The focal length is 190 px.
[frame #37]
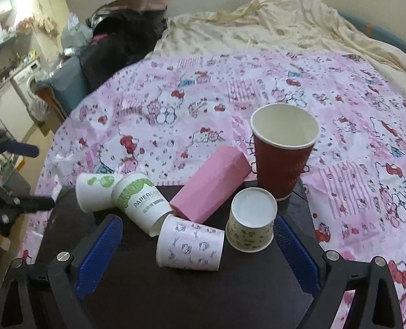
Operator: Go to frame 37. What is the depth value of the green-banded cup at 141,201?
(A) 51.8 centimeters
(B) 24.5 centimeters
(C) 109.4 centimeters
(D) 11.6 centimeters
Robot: B
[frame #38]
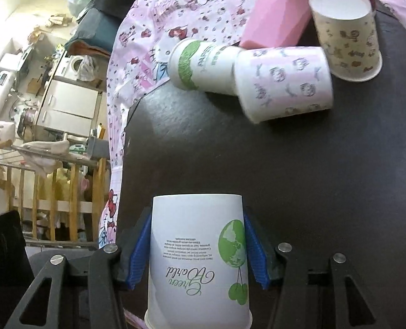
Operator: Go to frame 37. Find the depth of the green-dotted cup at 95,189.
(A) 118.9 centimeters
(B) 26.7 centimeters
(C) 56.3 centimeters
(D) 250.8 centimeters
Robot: B
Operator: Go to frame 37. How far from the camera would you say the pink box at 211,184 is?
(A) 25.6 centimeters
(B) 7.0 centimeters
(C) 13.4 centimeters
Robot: A
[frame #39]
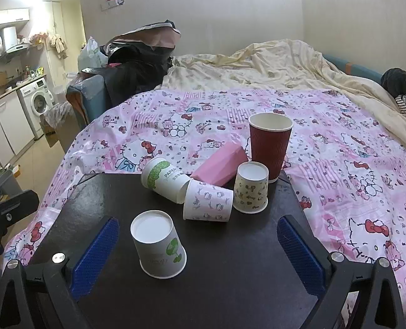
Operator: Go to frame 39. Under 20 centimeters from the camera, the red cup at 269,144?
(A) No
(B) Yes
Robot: A
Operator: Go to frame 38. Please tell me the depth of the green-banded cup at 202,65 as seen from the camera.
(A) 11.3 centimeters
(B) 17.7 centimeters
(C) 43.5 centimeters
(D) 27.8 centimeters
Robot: B
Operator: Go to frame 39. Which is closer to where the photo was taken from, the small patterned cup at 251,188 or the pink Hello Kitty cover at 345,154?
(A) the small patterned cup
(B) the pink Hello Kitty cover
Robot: A
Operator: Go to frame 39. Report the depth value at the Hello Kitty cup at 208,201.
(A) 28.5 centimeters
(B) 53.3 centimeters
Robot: A
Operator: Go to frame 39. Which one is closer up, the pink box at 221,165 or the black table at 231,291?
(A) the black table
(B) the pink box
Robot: A
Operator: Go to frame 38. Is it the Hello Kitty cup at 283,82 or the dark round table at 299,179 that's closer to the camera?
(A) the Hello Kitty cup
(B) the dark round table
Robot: A
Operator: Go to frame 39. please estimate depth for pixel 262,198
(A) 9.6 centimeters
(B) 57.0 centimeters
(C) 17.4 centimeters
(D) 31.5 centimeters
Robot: D
